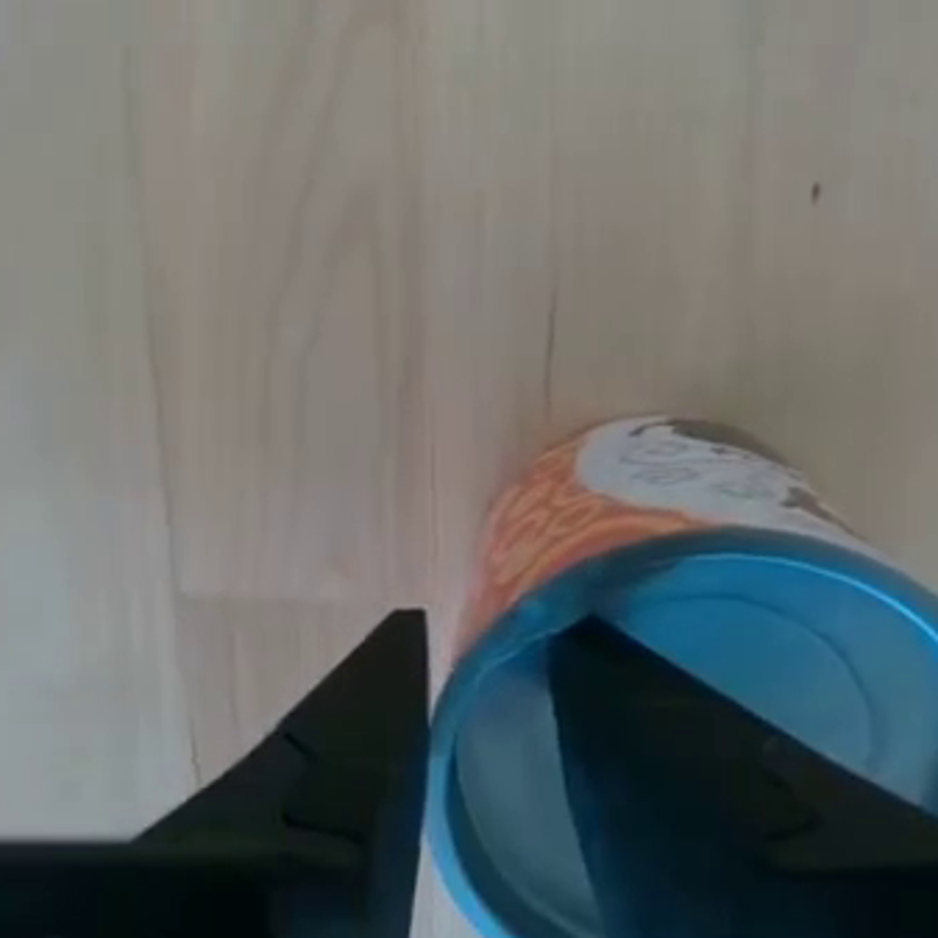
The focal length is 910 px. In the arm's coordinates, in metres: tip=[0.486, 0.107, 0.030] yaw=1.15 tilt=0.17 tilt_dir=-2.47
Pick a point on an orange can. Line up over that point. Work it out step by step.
Orange can: at (688, 602)
Spot straight below the gripper: (494, 653)
Error right in the image ≈ 0.022 m
Error up in the image ≈ 0.008 m
Image right, in the arm's axes = (cos(yaw), sin(yaw)) = (cos(1.15), sin(1.15)) = (0.408, 0.913)
Image up, in the arm's axes = (-sin(yaw), cos(yaw)) = (-0.913, 0.408)
Move = error right × image right + error up × image up = 0.022 × (0.408, 0.913) + 0.008 × (-0.913, 0.408) = (0.002, 0.023) m
Target = tip + move = (0.486, 0.107) + (0.002, 0.023) = (0.488, 0.130) m
Distance to move = √(0.002² + 0.023²) = 0.023 m
Lined up before moving (within 0.02 m)? 0.023 ≥ 0.02, so no
